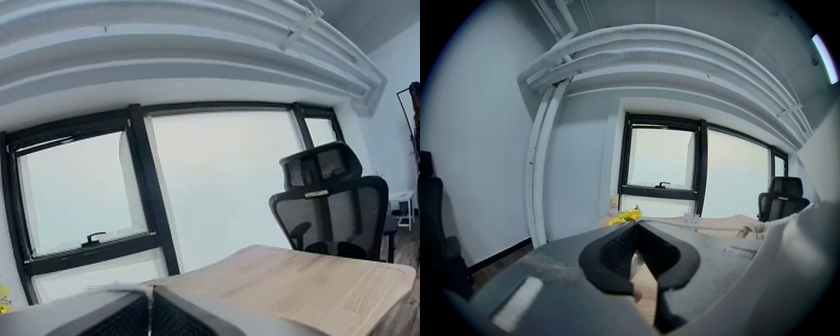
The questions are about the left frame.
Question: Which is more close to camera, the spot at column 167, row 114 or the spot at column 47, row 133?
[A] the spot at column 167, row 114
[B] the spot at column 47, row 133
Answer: B

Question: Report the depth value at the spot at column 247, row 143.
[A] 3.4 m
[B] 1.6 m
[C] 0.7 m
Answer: B

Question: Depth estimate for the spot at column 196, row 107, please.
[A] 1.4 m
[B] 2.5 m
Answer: A

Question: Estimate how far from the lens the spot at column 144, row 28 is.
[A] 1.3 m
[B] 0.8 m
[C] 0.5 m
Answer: B

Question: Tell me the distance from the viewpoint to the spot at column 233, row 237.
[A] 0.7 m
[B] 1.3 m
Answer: B

